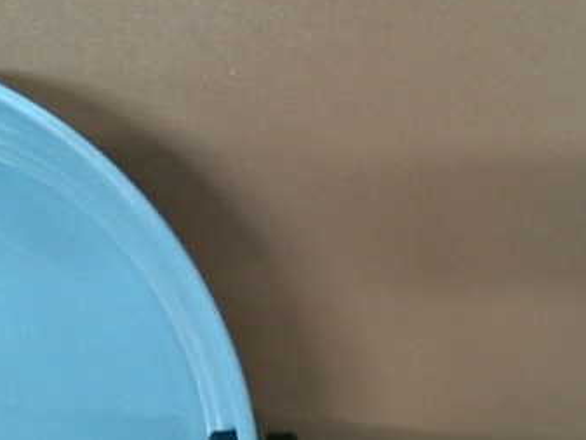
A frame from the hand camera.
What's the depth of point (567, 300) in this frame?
153 mm
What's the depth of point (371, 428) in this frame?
168 mm
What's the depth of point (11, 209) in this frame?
165 mm
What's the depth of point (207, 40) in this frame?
156 mm
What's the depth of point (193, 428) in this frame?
167 mm
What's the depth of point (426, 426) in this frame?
165 mm
